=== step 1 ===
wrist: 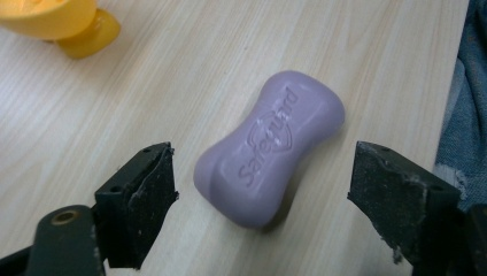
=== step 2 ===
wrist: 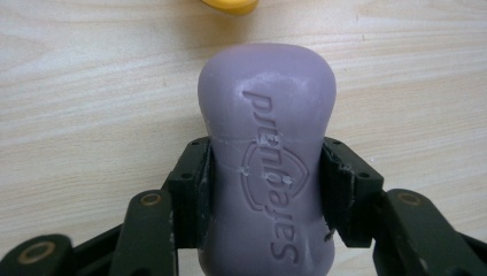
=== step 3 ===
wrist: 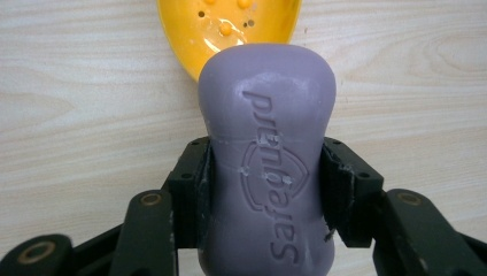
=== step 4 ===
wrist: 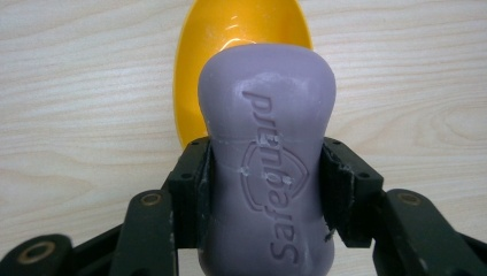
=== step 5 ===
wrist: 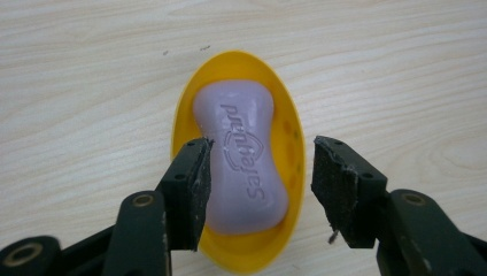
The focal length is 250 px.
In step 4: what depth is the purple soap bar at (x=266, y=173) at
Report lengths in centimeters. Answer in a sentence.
That's 8.2cm.
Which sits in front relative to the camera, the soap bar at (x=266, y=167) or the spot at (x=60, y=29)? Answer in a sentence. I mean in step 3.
The soap bar at (x=266, y=167) is nearer.
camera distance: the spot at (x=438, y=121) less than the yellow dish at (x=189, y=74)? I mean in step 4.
Nope
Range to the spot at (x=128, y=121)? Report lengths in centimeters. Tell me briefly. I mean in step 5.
Maybe 19.2cm.
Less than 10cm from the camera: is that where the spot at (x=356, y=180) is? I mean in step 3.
Yep
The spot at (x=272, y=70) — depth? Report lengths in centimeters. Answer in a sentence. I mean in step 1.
The camera is 18.2cm from the spot at (x=272, y=70).
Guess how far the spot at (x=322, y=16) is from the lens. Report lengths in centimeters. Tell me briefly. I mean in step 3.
Roughly 19.1cm from the viewpoint.
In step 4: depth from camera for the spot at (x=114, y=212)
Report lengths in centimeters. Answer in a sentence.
The depth is 17.8cm.
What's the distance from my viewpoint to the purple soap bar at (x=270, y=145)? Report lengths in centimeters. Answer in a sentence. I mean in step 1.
I'd estimate 12.4cm.
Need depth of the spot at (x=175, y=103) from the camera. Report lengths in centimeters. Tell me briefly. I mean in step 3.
17.6cm or so.
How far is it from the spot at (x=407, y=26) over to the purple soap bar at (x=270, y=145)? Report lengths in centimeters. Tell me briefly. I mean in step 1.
Around 15.4cm, point to point.
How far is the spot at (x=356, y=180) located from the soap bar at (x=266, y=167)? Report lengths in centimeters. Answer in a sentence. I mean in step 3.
I get 2.7cm.
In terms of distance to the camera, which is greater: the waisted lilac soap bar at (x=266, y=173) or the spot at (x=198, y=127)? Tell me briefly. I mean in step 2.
The spot at (x=198, y=127), I'd say.
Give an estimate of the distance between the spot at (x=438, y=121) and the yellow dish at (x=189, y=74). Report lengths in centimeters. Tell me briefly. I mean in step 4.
Around 20.8cm.
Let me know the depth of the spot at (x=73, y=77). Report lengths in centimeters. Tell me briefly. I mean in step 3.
About 16.5cm.
